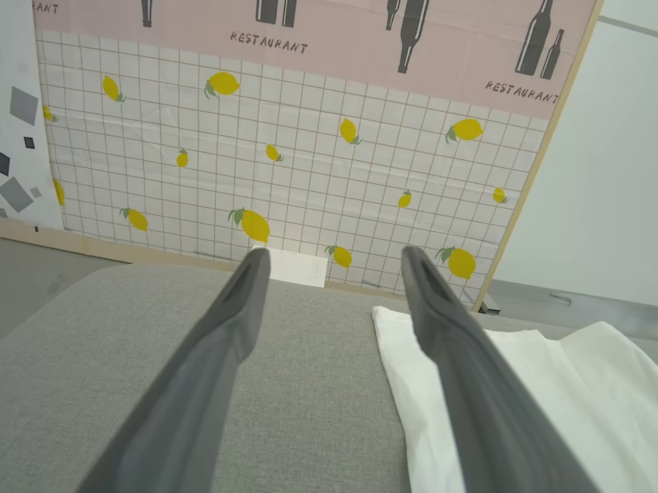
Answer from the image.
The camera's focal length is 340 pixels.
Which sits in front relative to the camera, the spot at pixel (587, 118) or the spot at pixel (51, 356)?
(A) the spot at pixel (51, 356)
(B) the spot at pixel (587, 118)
(A)
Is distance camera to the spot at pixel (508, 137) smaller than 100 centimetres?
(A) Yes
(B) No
(A)
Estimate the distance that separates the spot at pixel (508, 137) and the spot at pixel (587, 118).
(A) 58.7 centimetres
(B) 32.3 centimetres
(B)
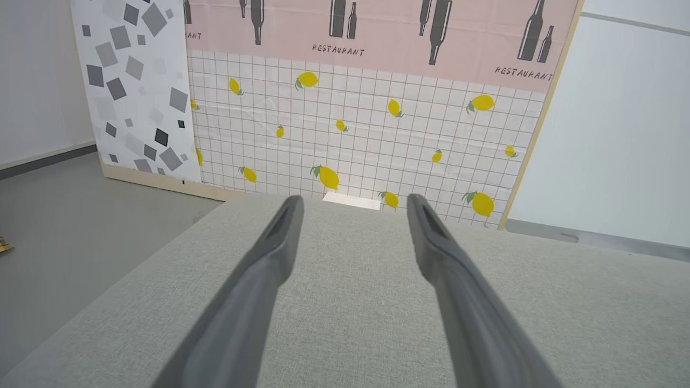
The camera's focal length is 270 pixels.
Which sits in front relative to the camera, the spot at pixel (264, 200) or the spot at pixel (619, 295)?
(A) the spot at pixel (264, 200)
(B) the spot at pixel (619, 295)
(B)
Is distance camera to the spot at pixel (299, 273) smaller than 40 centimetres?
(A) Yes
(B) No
(A)
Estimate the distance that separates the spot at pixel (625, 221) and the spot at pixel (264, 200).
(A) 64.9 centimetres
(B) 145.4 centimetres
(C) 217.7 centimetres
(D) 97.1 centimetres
(B)
